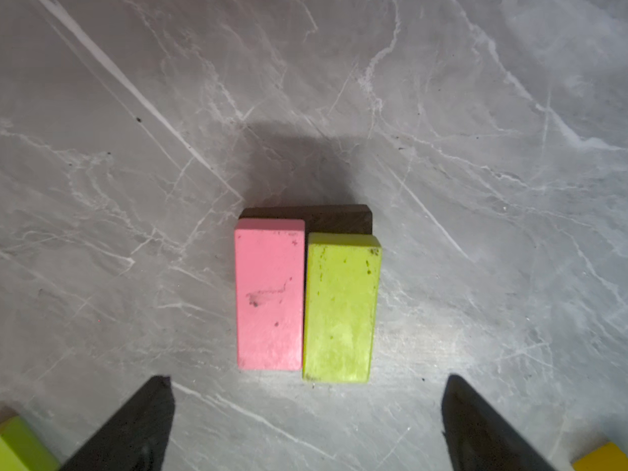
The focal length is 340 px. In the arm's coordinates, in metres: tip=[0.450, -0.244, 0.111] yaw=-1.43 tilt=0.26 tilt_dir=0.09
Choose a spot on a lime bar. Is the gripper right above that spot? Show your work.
Lime bar: at (343, 257)
Going straight down, the gripper lands at: (301, 303)
Error right in the image ≈ 0.018 m
Error up in the image ≈ 0.020 m
Image right, in the arm's axes = (cos(yaw), sin(yaw)) = (cos(-1.43), sin(-1.43)) = (0.140, -0.990)
Image up, in the arm's axes = (-sin(yaw), cos(yaw)) = (0.990, 0.140)
Move = error right × image right + error up × image up = 0.018 × (0.140, -0.990) + 0.020 × (0.990, 0.140) = (0.022, -0.015) m
New position = tip + move = (0.450, -0.244) + (0.022, -0.015) = (0.472, -0.259) m
Distance to move = √(0.022² + (-0.015)²) = 0.027 m
Lined up (within 0.02 m)? 0.027 ≥ 0.02, so no
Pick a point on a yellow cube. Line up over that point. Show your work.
Yellow cube: at (8, 458)
Going straight down, the gripper lands at: (301, 303)
Error right in the image ≈ -0.171 m
Error up in the image ≈ -0.107 m
Image right, in the arm's axes = (cos(yaw), sin(yaw)) = (cos(-1.43), sin(-1.43)) = (0.140, -0.990)
Image up, in the arm's axes = (-sin(yaw), cos(yaw)) = (0.990, 0.140)
Move = error right × image right + error up × image up = -0.171 × (0.140, -0.990) + (-0.107) × (0.990, 0.140) = (-0.130, 0.154) m
New position = tip + move = (0.450, -0.244) + (-0.130, 0.154) = (0.320, -0.090) m
Distance to move = √((-0.130)² + 0.154²) = 0.202 m
Lined up to begin with (within 0.02 m)? 0.202 ≥ 0.02, so no
